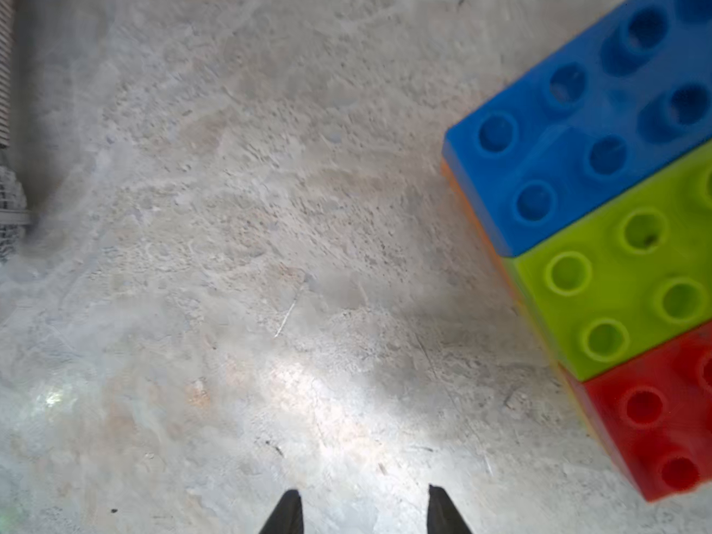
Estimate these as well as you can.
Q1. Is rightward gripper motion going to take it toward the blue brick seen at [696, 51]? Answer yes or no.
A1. Yes.

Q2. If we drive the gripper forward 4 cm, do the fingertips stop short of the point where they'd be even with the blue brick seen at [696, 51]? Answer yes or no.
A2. No.

